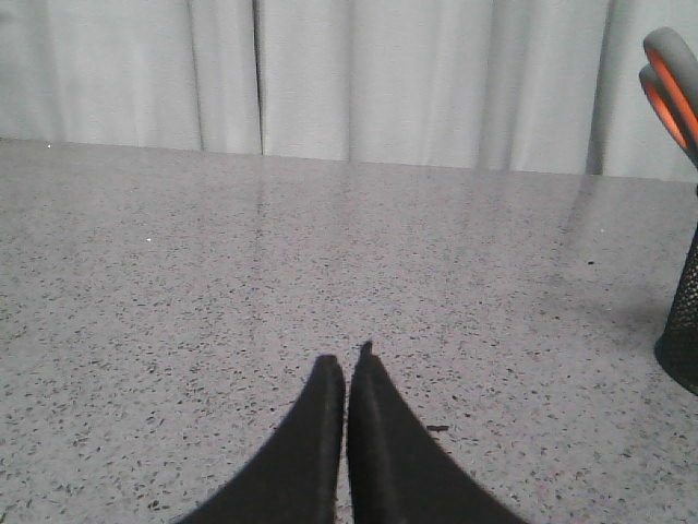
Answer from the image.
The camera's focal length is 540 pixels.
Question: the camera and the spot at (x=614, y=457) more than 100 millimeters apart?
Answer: yes

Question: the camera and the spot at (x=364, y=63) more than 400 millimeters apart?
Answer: yes

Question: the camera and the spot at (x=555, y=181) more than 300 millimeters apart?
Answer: yes

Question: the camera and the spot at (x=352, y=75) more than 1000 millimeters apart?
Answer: no

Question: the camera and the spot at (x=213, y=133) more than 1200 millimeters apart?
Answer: no

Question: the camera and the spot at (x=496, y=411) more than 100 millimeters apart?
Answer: yes

